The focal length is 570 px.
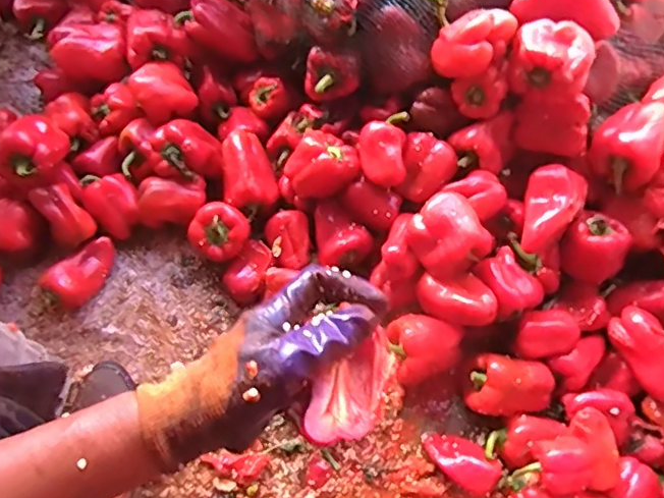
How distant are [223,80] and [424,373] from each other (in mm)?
589

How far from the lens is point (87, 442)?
12.30 inches

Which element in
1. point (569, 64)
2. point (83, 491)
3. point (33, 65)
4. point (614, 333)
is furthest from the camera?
point (33, 65)

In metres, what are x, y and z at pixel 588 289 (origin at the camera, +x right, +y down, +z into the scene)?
(0.376, 0.060, 0.864)

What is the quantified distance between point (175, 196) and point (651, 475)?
2.535ft

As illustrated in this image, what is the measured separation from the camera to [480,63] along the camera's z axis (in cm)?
77.1

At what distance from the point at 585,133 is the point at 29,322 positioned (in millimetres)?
844

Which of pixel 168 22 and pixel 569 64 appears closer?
pixel 569 64

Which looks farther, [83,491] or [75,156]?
[75,156]

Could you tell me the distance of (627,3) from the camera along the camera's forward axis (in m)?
0.845

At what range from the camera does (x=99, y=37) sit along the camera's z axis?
90.6cm

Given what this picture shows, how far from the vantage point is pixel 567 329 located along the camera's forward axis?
2.693 feet

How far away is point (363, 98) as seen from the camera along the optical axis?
0.871 metres

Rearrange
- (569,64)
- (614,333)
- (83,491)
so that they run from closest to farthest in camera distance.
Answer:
1. (83,491)
2. (569,64)
3. (614,333)

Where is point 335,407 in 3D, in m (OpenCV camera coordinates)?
(0.002, 0.096, 0.343)

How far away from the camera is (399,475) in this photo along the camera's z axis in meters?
0.802

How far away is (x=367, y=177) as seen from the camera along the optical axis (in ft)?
2.733

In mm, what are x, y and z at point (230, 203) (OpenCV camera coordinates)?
(-154, -69, 856)

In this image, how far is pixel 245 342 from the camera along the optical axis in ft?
1.091

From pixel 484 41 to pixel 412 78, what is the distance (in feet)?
0.382

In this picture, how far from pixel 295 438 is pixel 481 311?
0.315 metres

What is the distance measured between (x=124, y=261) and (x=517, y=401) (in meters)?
0.616

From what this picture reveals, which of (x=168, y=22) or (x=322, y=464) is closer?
(x=322, y=464)
